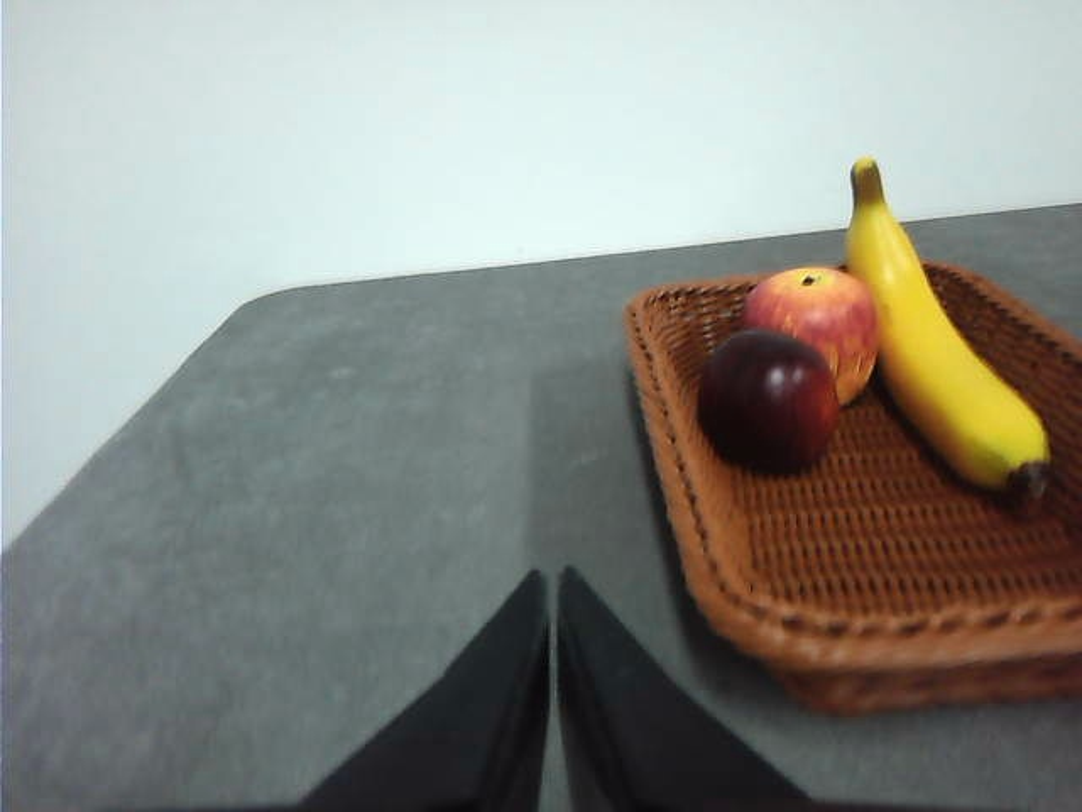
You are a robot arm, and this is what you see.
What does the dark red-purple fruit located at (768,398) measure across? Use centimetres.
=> 6.1 cm.
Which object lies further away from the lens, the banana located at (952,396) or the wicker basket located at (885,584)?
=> The banana.
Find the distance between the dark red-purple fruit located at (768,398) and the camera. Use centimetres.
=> 33.7 cm.
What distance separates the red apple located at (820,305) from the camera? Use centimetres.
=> 37.4 cm.
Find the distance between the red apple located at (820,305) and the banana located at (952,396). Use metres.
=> 0.072 m.
